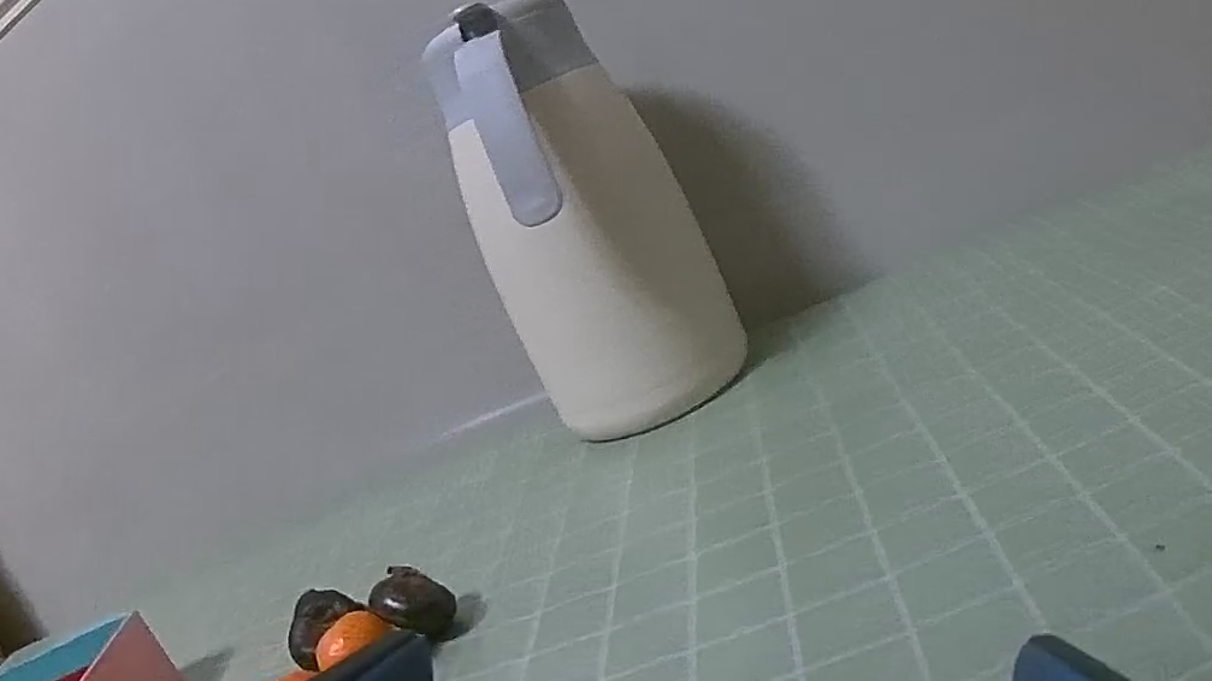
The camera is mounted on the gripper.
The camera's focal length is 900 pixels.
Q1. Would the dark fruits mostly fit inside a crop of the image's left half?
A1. yes

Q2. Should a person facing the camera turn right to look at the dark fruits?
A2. yes

